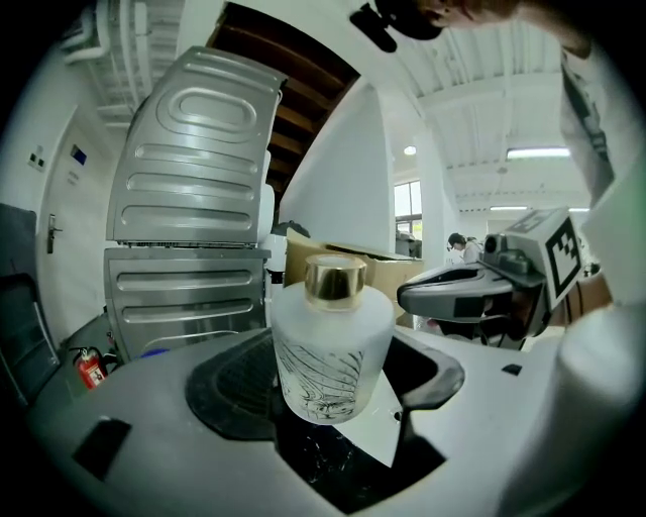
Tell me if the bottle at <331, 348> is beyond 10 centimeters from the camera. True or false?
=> false
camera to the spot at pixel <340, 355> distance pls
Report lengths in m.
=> 0.064 meters
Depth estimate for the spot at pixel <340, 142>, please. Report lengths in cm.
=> 121.8 centimeters
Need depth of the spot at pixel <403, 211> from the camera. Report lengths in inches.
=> 228.9 inches
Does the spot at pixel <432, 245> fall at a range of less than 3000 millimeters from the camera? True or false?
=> true
